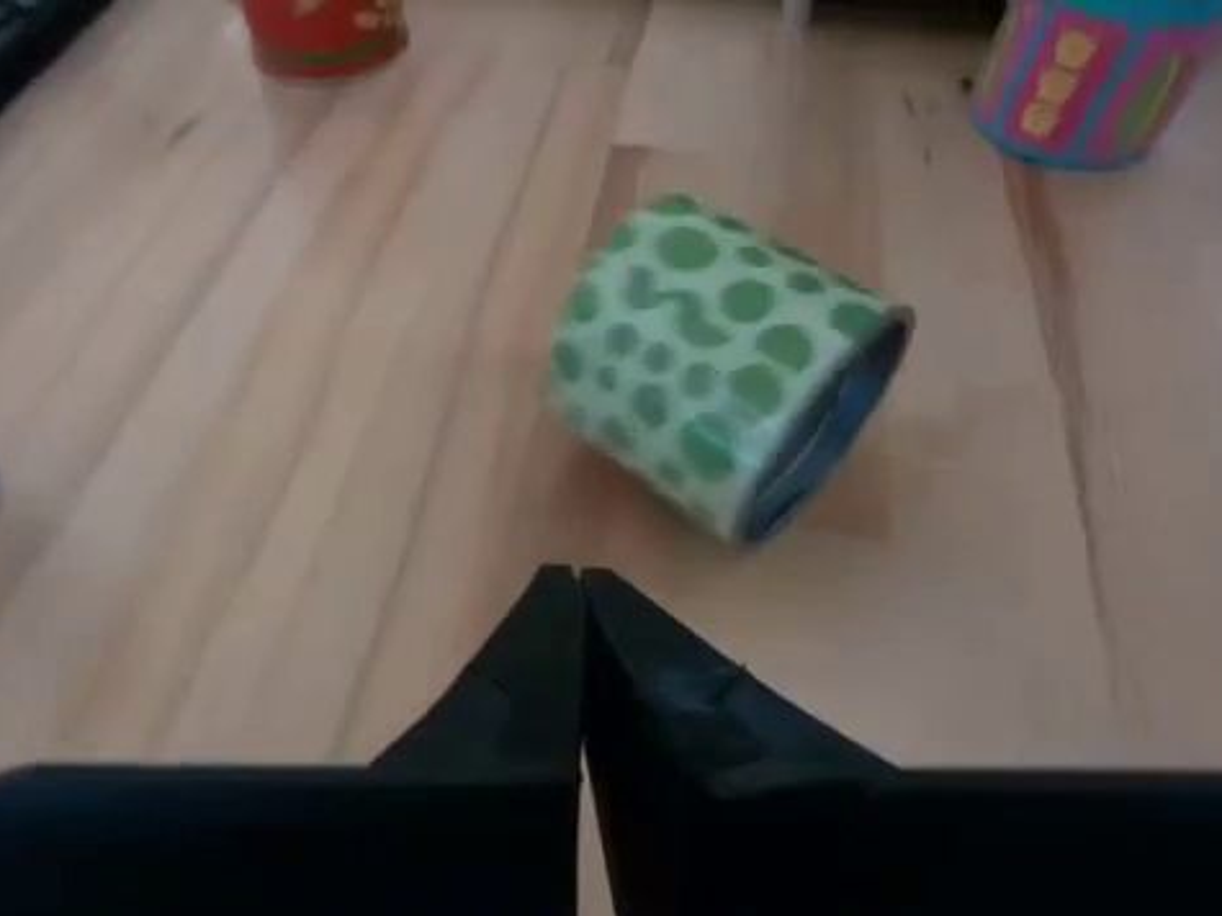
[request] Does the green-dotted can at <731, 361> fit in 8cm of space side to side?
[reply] yes
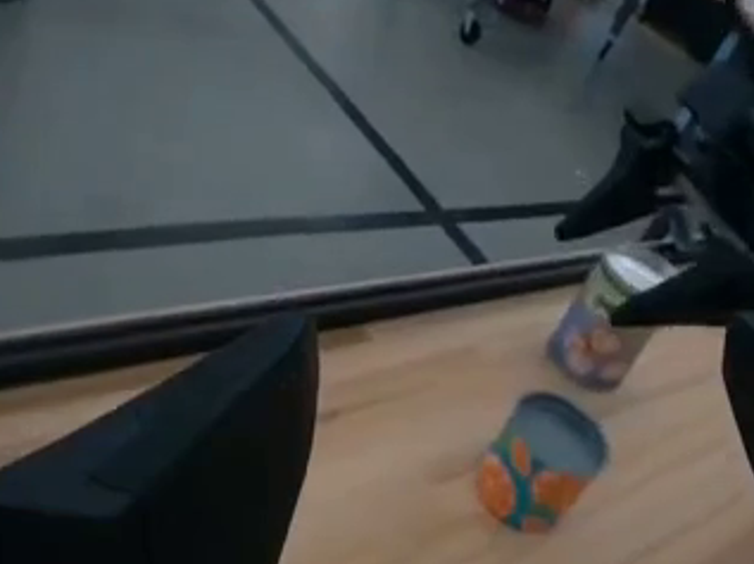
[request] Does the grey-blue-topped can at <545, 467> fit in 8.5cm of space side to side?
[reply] yes
